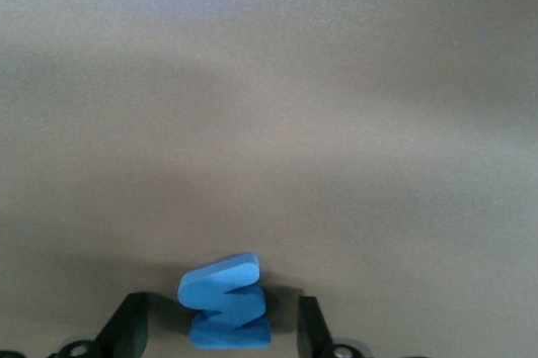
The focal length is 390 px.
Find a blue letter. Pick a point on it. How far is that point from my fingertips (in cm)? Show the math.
Where the fingertips would meet: pixel (221, 325), depth ≈ 16.4 cm
Blue letter: pixel (219, 288), depth ≈ 14.1 cm
Ahead = object depth - fingertip depth = 14.1 - 16.4 = -2.3 cm
Right of the fingertips ≈ 0.1 cm
Down from the fingertips ≈ -2.2 cm
Straight-line distance = sqrt(ahead^2 + right^2 + down^2) = sqrt((-2.3)^2 + 0.1^2 + (-2.2)^2) = 3.2 cm
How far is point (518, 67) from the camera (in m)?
0.13
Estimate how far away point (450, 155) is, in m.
0.14
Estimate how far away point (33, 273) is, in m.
0.15
